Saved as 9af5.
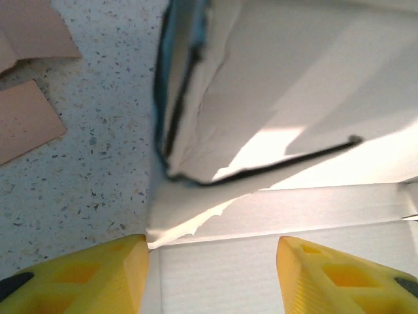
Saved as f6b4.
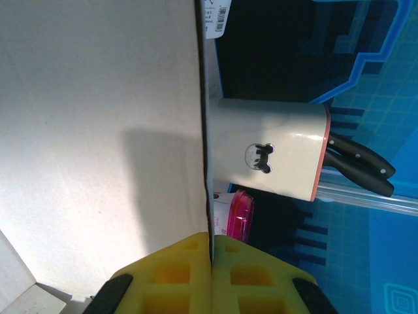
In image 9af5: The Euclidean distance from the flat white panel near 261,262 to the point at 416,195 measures 14.5 cm.
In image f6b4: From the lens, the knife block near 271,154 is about 35.5 cm away.
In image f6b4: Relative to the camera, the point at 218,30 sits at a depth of 28.9 cm.
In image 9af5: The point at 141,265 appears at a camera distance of 8.7 cm.
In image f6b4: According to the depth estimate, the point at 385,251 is 67.0 cm from the camera.
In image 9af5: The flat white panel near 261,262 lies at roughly 16.0 cm from the camera.
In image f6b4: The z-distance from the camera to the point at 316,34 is 43.1 cm.
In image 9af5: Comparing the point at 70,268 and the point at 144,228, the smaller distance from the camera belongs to the point at 70,268.
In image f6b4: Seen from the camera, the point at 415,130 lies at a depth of 53.0 cm.
